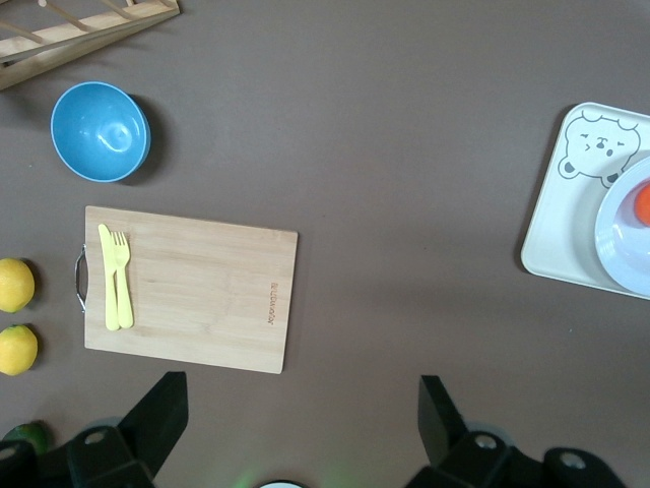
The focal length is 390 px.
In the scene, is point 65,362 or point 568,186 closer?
point 568,186

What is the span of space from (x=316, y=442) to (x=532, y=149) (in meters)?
0.599

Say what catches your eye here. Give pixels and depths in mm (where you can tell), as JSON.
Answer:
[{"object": "tray", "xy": [569, 218], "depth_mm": 606}, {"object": "plate", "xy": [622, 245], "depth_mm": 612}, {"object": "orange", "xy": [642, 203]}]

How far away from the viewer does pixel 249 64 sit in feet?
1.877

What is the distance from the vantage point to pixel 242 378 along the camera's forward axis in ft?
2.185

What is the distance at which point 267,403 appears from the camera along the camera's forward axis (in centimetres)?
67.5

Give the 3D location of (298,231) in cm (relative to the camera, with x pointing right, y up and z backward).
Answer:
(-4.7, 2.7, -61.8)

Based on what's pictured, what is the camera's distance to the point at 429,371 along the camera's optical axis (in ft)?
2.169

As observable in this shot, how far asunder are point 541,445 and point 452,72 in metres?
0.643

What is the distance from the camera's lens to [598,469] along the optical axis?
95 mm

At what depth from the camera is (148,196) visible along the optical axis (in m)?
0.610

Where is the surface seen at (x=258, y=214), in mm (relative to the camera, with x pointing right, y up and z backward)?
(-108, 54, -613)

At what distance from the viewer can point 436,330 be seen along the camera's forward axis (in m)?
0.648

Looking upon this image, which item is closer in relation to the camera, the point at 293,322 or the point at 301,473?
the point at 293,322

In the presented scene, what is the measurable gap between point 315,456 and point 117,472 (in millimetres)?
686

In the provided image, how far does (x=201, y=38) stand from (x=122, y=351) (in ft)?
1.666

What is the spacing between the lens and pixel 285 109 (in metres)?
0.584

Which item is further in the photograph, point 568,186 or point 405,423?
point 405,423
